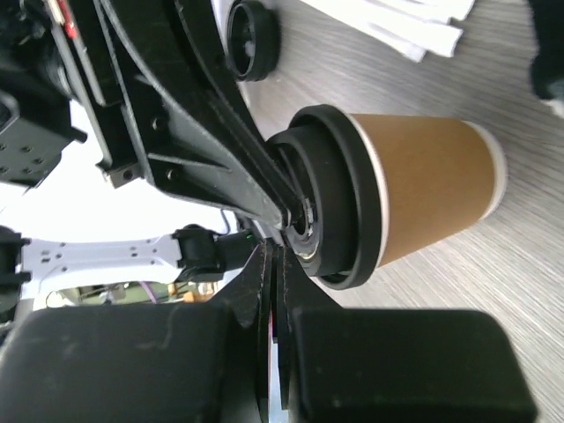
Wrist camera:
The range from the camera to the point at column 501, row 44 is 167 millimeters.
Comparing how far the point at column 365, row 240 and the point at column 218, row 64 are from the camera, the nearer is the point at column 365, row 240.
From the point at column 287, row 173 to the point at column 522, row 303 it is 143 millimeters.
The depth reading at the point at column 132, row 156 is 187 millimeters.
